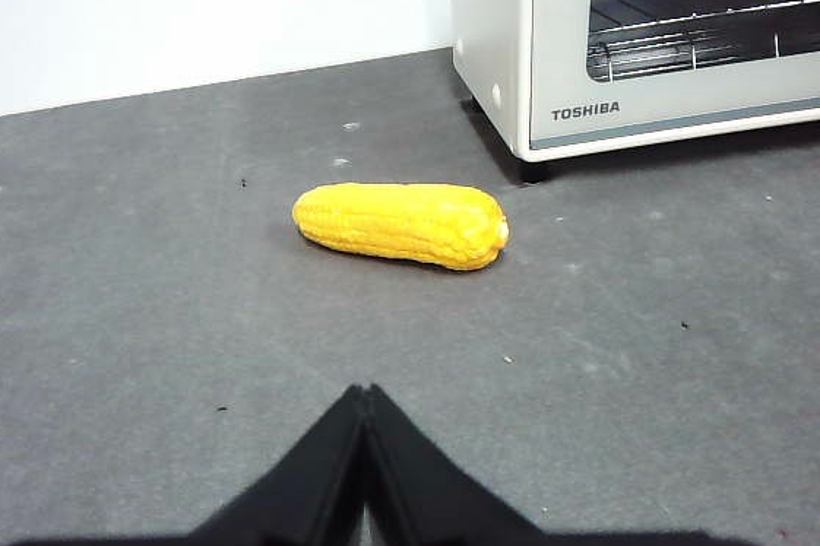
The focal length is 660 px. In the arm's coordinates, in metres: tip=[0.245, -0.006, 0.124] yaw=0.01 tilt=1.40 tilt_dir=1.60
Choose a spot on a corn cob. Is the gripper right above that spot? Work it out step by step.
Corn cob: pixel (401, 224)
Spot straight below the gripper: below the image
Error right in the image ~ 0.012 m
Error up in the image ~ 0.232 m
Image right, in the arm's axes = (cos(yaw), sin(yaw)) = (cos(0.01), sin(0.01)) = (1.000, 0.010)
Image up, in the arm's axes = (-sin(yaw), cos(yaw)) = (-0.010, 1.000)
Move = error right * image right + error up * image up = 0.012 * (1.000, 0.010) + 0.232 * (-0.010, 1.000) = (0.010, 0.232) m
Goal = tip + move = (0.245, -0.006) + (0.010, 0.232) = (0.255, 0.226) m
Distance to move = sqrt(0.010**2 + 0.232**2) = 0.232 m
Lined up (within 0.02 m)? 0.232 >= 0.02, so no
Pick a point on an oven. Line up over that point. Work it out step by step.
Oven: pixel (645, 32)
Spot straight below the gripper: below the image
Error right in the image ~ 0.159 m
Error up in the image ~ 0.302 m
Image right, in the arm's axes = (cos(yaw), sin(yaw)) = (cos(0.01), sin(0.01)) = (1.000, 0.010)
Image up, in the arm's axes = (-sin(yaw), cos(yaw)) = (-0.010, 1.000)
Move = error right * image right + error up * image up = 0.159 * (1.000, 0.010) + 0.302 * (-0.010, 1.000) = (0.156, 0.304) m
Goal = tip + move = (0.245, -0.006) + (0.156, 0.304) = (0.401, 0.298) m
Distance to move = sqrt(0.156**2 + 0.304**2) = 0.342 m
Lined up before the move (within 0.02 m)? 0.342 >= 0.02, so no
